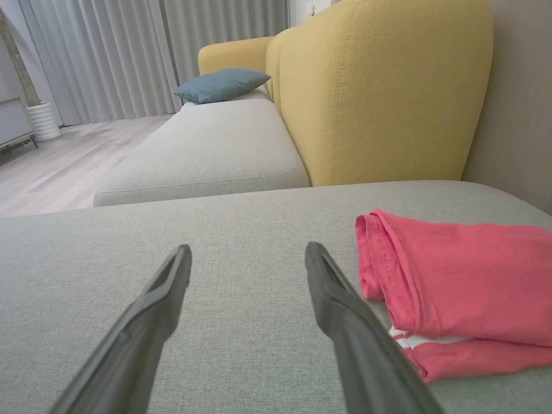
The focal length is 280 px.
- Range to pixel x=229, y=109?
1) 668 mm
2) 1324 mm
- 2
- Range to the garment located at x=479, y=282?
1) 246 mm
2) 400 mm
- 1
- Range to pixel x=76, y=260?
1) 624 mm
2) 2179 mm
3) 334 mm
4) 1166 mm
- 3
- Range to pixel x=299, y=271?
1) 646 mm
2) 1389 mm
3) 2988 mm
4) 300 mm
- 4
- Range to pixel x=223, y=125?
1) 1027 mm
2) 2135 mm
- 1
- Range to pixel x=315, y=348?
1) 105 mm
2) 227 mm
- 2
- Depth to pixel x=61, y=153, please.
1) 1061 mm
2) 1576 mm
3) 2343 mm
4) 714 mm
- 3
